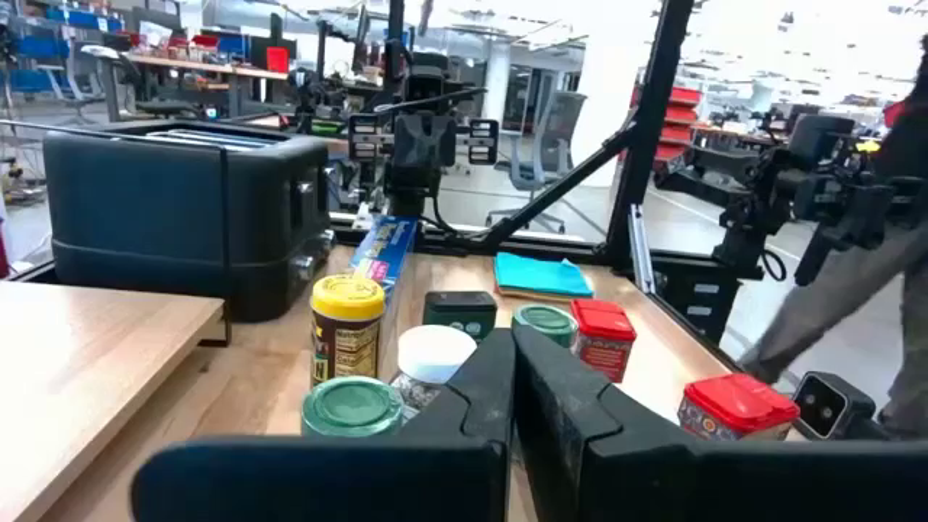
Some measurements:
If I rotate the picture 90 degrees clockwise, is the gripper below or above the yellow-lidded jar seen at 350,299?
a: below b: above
a

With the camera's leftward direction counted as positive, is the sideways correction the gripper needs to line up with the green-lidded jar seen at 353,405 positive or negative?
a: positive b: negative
a

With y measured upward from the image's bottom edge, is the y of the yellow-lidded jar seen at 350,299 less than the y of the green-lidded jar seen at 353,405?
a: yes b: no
b

